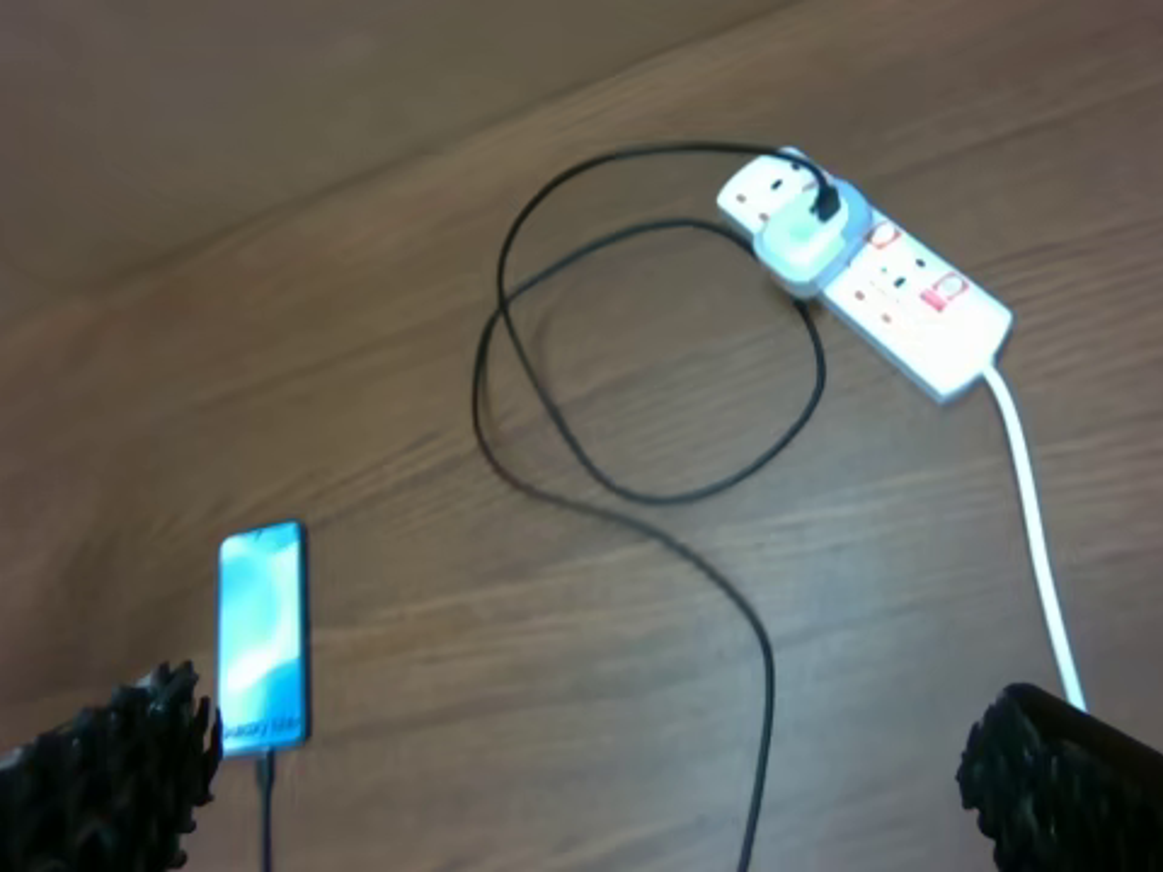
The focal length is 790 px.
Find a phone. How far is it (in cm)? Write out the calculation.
Location: (262, 555)
Opposite edges: (264, 526), (264, 749)
Size in pixels = 749 − 526 = 223 px
Physical size ≈ 15.9 cm
Depth = focal length × physical size / size in pixels = 790 × 15.9 / 223 = 56.3 cm
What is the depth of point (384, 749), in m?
0.521
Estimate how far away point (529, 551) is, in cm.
52.9
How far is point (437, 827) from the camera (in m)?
0.495
